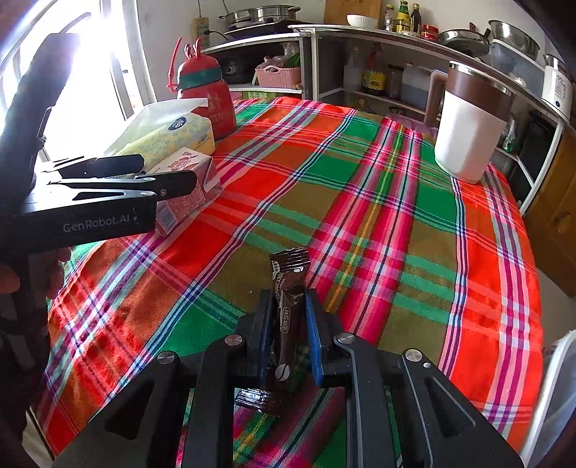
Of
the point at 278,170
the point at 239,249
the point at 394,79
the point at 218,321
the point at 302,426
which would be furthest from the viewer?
the point at 394,79

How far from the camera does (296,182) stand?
0.641 feet

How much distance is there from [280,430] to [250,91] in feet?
3.985

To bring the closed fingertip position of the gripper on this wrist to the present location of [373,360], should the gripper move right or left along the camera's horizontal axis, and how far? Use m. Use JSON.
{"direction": "right", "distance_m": 0.029}

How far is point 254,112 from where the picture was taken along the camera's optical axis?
1.043 ft

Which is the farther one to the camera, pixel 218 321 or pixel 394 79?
pixel 394 79

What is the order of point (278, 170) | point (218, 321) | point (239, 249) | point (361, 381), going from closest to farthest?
point (361, 381), point (218, 321), point (239, 249), point (278, 170)

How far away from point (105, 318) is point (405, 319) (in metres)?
0.206

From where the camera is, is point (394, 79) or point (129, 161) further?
point (394, 79)

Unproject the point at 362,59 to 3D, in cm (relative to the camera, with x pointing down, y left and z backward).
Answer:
(-85.9, -35.9, -73.0)

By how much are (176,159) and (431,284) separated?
22.3 centimetres

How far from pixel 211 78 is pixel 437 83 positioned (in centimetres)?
29.7

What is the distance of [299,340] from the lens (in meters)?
0.110

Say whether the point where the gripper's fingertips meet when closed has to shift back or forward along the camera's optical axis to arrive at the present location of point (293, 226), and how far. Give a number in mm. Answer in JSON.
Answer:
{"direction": "forward", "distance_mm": 31}

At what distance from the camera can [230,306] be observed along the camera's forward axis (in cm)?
12.5

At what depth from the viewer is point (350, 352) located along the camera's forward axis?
69 millimetres

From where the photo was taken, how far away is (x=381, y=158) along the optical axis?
8.52 inches

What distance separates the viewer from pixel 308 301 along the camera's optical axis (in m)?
0.105

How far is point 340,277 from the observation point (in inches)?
5.19

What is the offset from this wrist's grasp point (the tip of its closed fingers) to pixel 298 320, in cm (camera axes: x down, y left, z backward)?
(0.3, -0.5, 2.2)

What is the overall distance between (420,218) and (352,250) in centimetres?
7.2

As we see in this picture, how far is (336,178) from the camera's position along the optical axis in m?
0.196

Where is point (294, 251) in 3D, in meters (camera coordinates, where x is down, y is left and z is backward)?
(0.005, -0.005, -0.130)

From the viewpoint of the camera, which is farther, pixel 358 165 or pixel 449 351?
pixel 358 165

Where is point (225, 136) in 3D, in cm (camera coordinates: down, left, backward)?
(-14.6, 8.3, -27.3)

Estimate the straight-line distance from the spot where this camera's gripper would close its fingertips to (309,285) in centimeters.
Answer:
1.7

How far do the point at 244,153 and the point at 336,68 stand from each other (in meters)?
0.962
